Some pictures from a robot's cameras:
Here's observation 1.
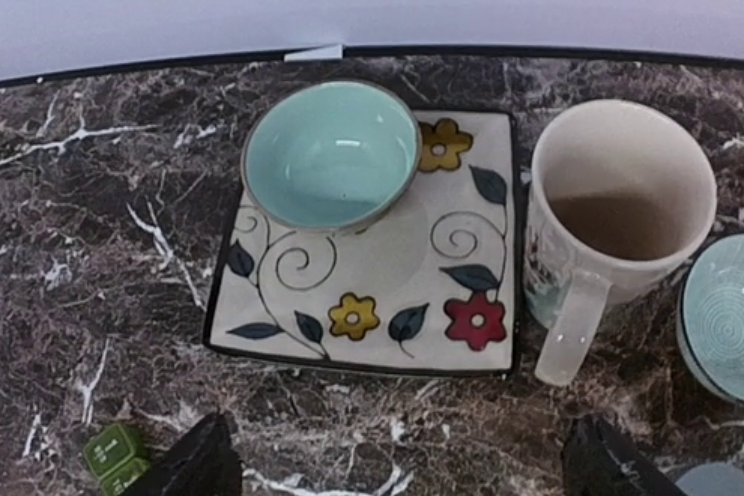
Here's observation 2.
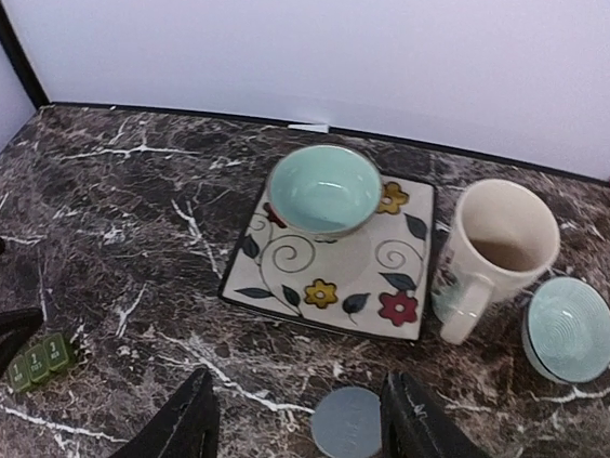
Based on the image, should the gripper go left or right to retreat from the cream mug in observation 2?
Left.
